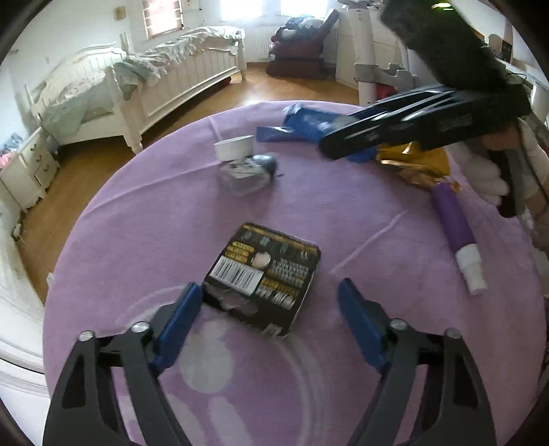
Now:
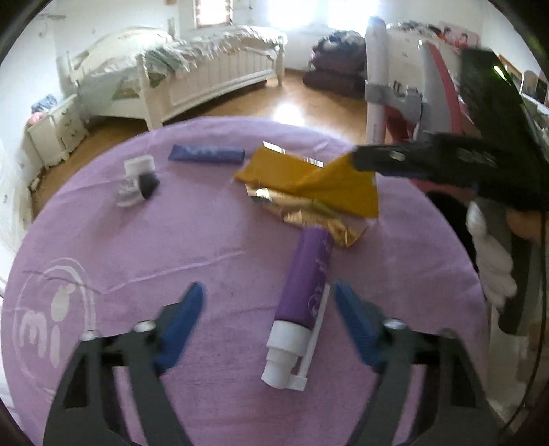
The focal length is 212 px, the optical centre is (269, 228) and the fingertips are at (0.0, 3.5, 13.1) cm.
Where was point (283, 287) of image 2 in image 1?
[444, 230]
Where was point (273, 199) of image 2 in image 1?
[403, 167]
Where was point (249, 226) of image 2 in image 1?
[394, 191]
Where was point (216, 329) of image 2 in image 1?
[429, 274]
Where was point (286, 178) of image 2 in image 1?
[394, 150]
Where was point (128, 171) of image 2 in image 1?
[222, 155]
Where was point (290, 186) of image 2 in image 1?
[401, 156]
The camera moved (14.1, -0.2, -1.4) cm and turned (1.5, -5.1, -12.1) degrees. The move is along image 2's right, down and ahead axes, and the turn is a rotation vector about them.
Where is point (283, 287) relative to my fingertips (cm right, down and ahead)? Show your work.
Same point in image 1: (444, 230)
Lens distortion: too large to triangulate
Estimated depth ≈ 13.4 cm
Right of the camera ≈ 0.9 cm
Down from the camera ≈ 3.9 cm
Offset = (right, down, depth) − fingertips = (0.9, 3.9, 13.4) − (0.0, 3.5, 13.1) = (0.9, 0.4, 0.3) cm
Is that point where the fingertips would close? yes
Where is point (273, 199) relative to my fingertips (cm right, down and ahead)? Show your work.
Same point in image 1: (403, 167)
Lens distortion: too large to triangulate
Estimated depth ≈ 16.7 cm
Right of the camera = (x − centre x) × depth ÷ focal length = (273 − 269) × 16.7 ÷ 212 = 0.3 cm
Down from the camera = (y − centre y) × depth ÷ focal length = (199 − 228) × 16.7 ÷ 212 = -2.3 cm
Offset = (right, down, depth) − fingertips = (0.3, -2.3, 16.7) − (0.0, 3.5, 13.1) = (0.3, -5.8, 3.6) cm
Is that point where the fingertips would close? no
